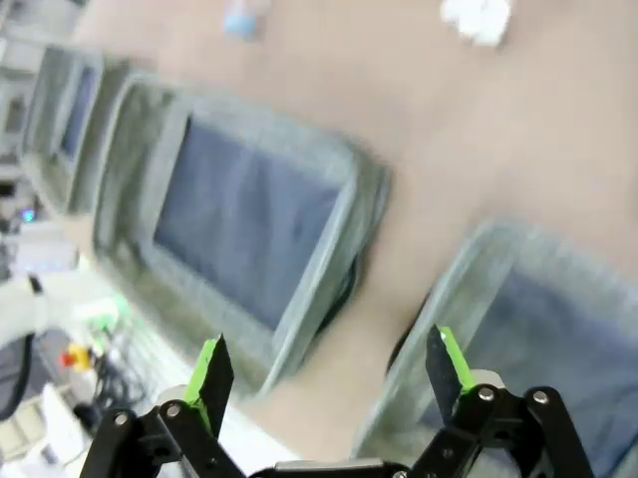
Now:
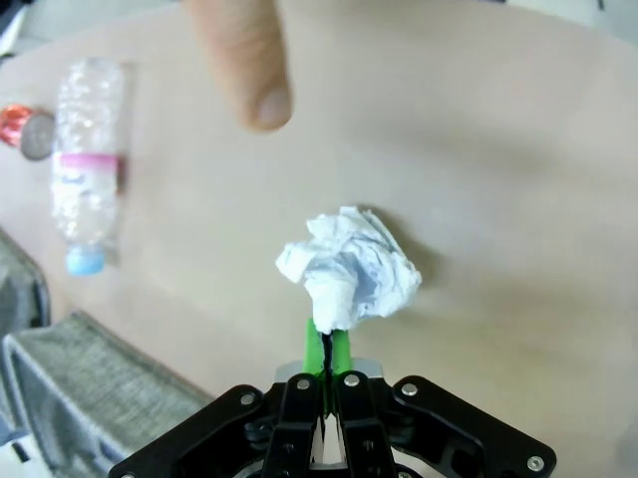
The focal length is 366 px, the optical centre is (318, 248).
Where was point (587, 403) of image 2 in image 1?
[598, 143]
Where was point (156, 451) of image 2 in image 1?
on the gripper
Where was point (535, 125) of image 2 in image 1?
out of view
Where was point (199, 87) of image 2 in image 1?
out of view
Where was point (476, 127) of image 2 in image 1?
out of view
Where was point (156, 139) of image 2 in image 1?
out of view
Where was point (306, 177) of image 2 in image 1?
out of view
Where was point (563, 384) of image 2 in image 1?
[581, 124]
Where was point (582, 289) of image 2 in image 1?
[585, 68]
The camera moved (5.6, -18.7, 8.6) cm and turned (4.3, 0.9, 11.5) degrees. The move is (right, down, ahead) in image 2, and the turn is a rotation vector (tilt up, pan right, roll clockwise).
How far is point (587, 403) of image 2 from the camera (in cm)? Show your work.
In image 1: (598, 143)
Lens distortion: too large to triangulate
Estimated depth ~ 13.9 cm
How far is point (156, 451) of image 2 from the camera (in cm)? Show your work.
In image 1: it moves with the camera, so can't triangulate
Estimated depth ~ 7.7 cm
